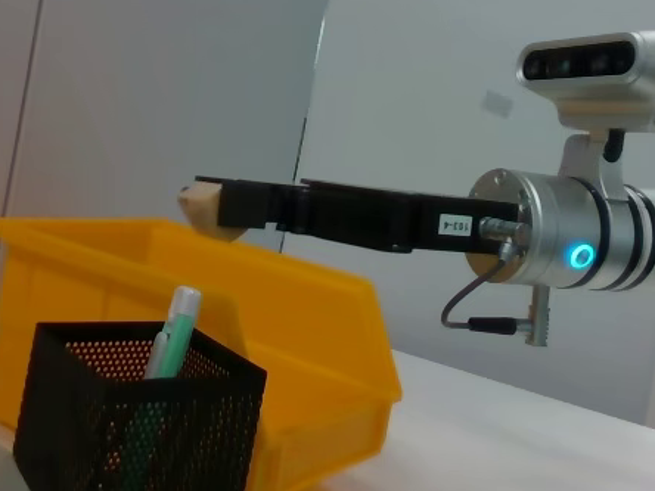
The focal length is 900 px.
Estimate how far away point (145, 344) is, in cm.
40.6
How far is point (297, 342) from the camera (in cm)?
56.4
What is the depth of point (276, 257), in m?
0.589
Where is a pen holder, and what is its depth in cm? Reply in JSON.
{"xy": [102, 431], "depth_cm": 31.9}
